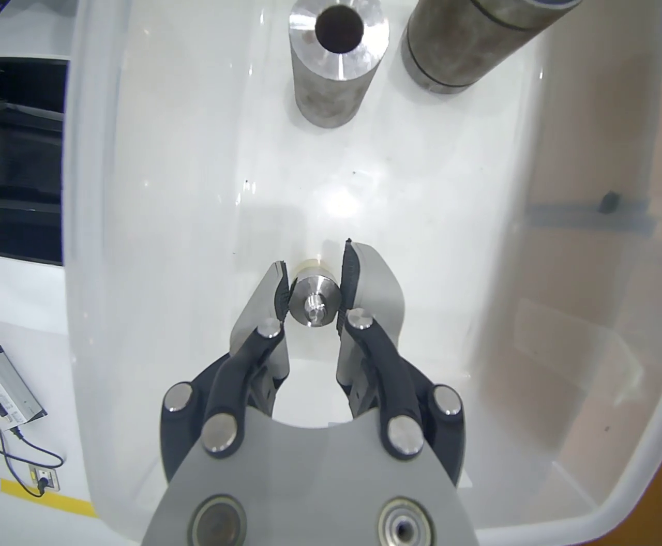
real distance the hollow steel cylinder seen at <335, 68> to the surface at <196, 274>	12.8 cm
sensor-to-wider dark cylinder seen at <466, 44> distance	9.6 cm
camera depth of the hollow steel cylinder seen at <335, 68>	8.9 cm
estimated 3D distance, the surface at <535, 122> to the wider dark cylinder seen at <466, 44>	7.8 cm
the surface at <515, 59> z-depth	13.3 cm
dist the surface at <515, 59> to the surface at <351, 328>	18.6 cm
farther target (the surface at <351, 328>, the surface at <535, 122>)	The surface at <535, 122>
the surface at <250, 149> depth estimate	13.9 cm
